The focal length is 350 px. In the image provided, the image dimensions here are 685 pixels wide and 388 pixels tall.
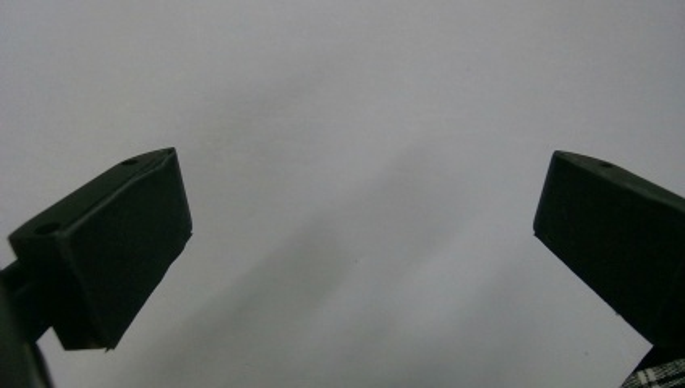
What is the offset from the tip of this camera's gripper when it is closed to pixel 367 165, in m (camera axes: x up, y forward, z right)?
(0.009, 0.056, 0.007)

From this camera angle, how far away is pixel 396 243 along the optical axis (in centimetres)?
15.1

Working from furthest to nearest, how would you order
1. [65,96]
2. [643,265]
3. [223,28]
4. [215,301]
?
[223,28] → [65,96] → [215,301] → [643,265]

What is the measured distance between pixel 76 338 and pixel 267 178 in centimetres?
10.4

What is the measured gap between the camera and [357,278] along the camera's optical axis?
14.4 cm

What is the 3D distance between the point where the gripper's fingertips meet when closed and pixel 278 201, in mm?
57

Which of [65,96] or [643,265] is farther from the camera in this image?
[65,96]

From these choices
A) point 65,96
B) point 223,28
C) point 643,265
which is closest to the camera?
point 643,265

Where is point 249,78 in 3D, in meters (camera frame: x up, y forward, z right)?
(0.058, 0.176, -0.047)

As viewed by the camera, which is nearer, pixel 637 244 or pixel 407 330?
pixel 637 244

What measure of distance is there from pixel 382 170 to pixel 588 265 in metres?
0.10

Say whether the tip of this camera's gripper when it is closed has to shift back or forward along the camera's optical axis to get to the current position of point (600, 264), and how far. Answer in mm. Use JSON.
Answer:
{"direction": "back", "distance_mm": 37}

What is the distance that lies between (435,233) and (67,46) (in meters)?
0.20

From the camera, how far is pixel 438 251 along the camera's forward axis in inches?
5.95

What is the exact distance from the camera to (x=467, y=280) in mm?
148

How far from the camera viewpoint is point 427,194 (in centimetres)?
16.1

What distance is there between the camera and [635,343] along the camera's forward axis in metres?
0.14

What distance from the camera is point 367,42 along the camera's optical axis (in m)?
0.19

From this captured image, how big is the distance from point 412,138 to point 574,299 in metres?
0.10

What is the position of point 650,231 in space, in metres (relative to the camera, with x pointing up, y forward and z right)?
(-0.007, 0.060, 0.053)

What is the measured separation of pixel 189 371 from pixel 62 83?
0.15 meters

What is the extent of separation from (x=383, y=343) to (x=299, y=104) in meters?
0.12

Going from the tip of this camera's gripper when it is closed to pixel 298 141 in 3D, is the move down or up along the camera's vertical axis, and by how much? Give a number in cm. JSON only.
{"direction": "up", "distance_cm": 2.0}

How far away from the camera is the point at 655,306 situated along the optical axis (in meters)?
0.06

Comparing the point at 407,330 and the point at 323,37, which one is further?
the point at 323,37

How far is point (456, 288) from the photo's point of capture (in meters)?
0.15

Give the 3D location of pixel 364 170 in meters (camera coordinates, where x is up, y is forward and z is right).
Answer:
(0.011, 0.163, 0.010)
